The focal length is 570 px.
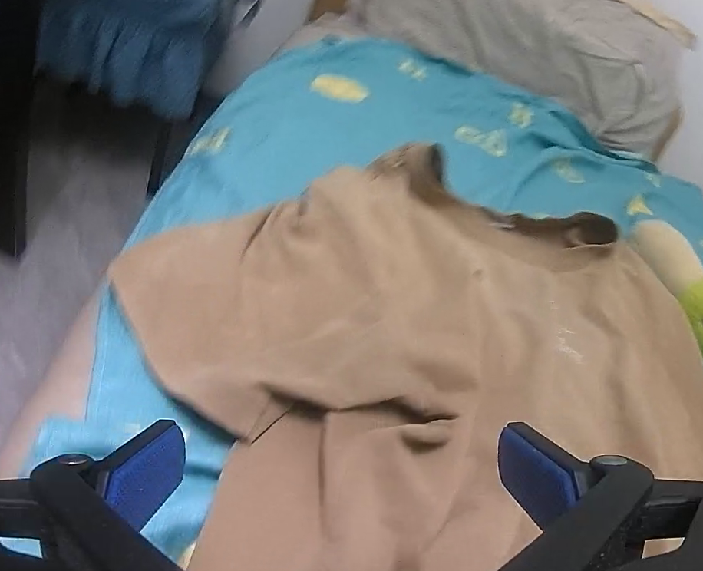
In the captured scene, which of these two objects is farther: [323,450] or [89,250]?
[89,250]

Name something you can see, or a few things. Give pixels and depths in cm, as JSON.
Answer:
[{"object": "tan T-shirt", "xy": [414, 325], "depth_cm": 36.4}, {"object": "teal bedsheet", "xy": [414, 103], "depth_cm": 74.2}]

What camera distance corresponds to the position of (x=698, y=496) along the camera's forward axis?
3.21 inches

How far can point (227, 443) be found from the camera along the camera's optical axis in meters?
0.273

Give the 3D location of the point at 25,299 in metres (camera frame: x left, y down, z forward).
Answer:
(0.498, 0.021, 0.776)

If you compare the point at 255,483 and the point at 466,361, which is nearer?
the point at 255,483

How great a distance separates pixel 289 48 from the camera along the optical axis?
0.788 metres

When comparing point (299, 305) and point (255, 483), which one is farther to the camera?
point (299, 305)

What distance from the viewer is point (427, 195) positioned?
1.643ft

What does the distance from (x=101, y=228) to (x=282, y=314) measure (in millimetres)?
744

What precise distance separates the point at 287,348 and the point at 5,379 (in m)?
0.566

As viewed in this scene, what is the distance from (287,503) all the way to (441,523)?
81 mm

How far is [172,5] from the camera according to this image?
0.808 m

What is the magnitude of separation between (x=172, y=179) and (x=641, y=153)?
972mm

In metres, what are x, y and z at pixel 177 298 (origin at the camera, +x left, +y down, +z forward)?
(0.102, 0.008, 0.327)

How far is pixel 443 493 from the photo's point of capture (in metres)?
0.285

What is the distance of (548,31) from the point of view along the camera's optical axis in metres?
0.948

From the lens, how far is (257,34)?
3.989 feet
